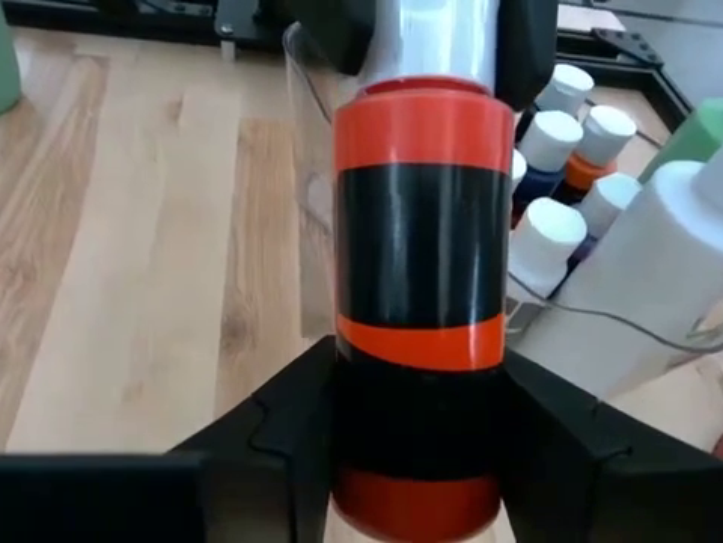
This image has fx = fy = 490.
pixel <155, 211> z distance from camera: 12 in
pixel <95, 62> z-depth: 15 in
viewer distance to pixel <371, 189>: 3 in
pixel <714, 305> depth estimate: 7 in
